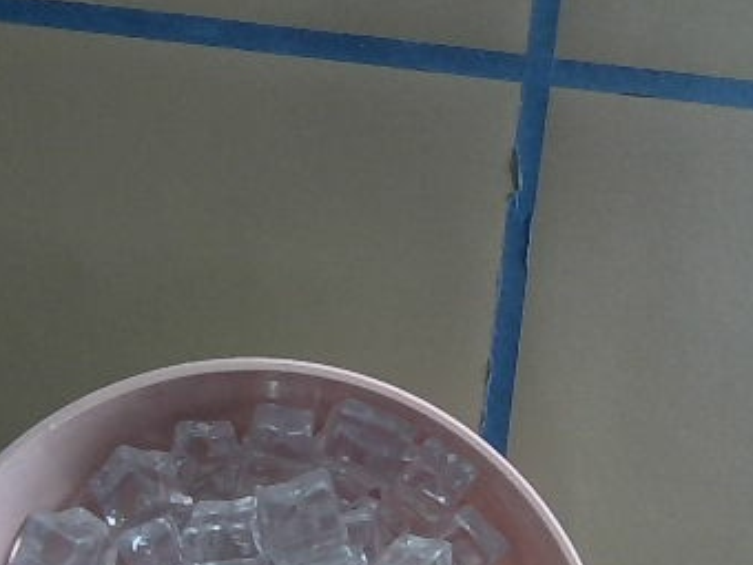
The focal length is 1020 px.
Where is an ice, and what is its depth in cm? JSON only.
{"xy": [63, 548], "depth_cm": 32.2}
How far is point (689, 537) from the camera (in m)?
0.380
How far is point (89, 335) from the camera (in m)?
0.377
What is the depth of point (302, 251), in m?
0.376
